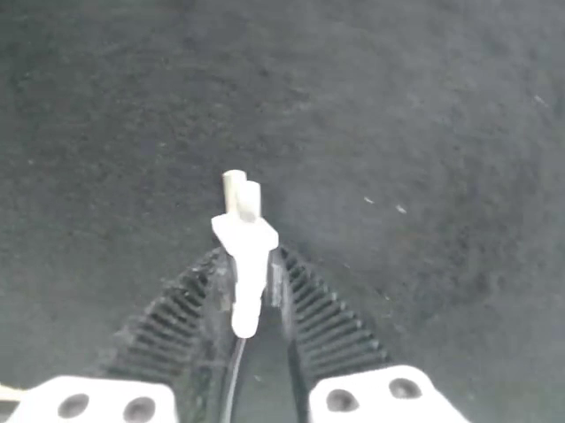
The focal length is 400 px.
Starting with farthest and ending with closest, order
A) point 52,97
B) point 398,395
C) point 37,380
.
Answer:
1. point 37,380
2. point 52,97
3. point 398,395

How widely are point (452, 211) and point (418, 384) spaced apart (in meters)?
0.074

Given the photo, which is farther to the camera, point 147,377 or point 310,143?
point 310,143

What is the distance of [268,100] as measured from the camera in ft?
0.393

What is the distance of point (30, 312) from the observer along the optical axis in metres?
0.138

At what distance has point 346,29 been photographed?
11.5 cm

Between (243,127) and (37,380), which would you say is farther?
(37,380)

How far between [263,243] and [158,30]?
67 mm

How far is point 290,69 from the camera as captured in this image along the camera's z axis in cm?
11.7

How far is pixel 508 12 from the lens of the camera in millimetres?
116

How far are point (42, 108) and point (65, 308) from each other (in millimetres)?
67

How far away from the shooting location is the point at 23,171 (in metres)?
0.122

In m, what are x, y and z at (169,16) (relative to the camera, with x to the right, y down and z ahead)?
(-0.031, -0.054, 0.110)

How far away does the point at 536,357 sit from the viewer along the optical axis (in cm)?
15.9

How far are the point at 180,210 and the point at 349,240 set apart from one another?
5.7cm

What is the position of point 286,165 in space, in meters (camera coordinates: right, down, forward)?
(0.001, -0.015, 0.127)

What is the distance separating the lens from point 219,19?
11.2cm

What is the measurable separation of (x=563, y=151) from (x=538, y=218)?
0.91 inches

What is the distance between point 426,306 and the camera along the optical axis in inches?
5.81

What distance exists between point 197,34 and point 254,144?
0.114 ft

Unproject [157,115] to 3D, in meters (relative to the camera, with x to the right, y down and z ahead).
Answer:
(-0.037, -0.029, 0.119)

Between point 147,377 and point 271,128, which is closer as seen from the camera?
point 147,377

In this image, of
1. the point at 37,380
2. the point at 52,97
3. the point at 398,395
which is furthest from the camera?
the point at 37,380
